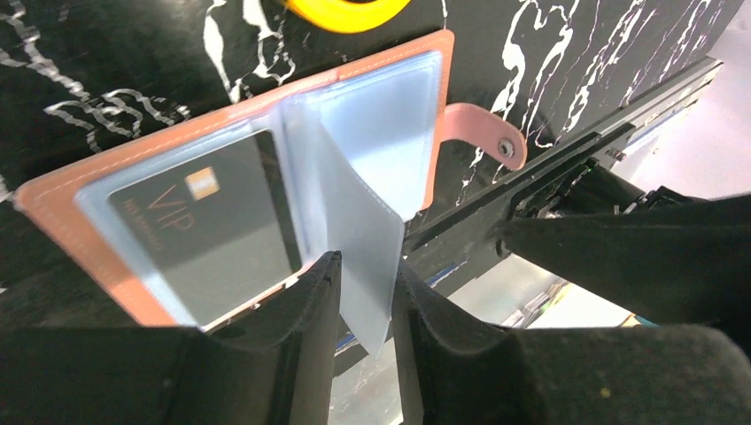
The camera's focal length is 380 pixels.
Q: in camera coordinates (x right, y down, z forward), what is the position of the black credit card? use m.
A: (-0.058, -0.001, 0.135)
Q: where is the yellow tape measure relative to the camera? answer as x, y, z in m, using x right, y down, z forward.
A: (-0.007, -0.055, 0.105)
